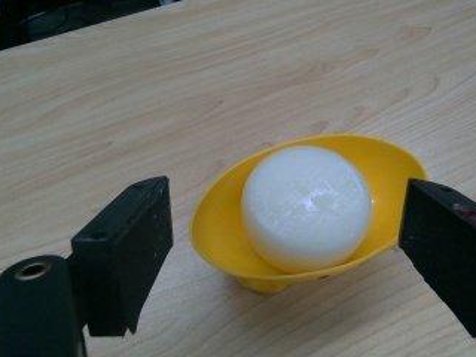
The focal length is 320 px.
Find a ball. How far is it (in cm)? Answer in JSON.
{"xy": [305, 197], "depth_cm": 15.6}
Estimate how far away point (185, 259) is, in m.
0.21
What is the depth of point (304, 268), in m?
0.15
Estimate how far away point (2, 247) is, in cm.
21.7
